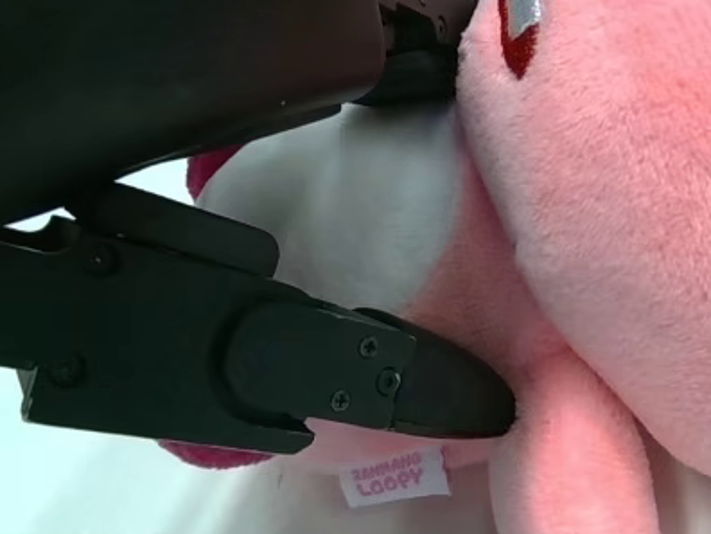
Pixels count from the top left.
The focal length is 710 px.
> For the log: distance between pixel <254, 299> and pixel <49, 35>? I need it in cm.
That's roughly 3.9 cm.
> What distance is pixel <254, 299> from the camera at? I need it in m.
About 0.089 m from the camera.
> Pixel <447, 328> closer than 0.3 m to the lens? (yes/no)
Yes
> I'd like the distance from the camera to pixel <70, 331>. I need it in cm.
The camera is 7.8 cm from pixel <70, 331>.
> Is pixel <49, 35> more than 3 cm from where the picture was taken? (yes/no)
Yes
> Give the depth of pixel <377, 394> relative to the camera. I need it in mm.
97 mm or so.
